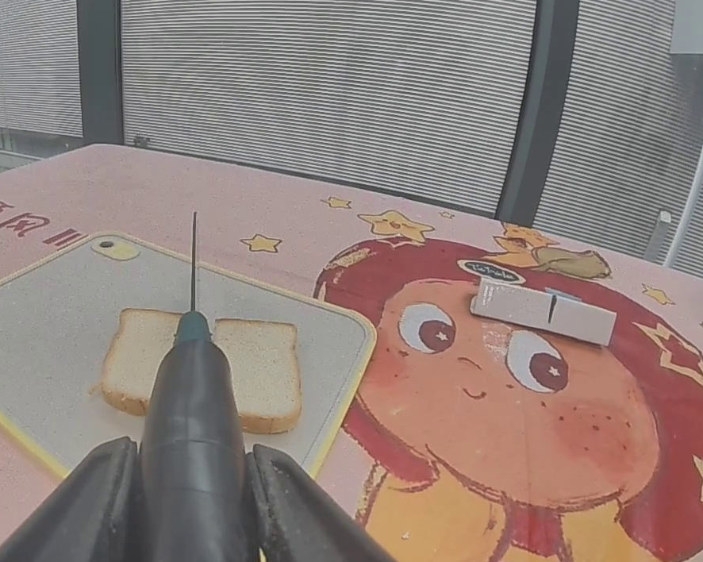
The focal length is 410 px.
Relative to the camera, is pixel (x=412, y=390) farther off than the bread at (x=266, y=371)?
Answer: Yes.
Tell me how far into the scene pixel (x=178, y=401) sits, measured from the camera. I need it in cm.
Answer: 9.4 cm.
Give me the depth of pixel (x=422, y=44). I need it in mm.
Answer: 1138 mm.
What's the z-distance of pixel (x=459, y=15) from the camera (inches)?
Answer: 42.6 in.
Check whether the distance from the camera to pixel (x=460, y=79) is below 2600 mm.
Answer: Yes.
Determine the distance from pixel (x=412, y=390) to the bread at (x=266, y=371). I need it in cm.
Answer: 8.8 cm.
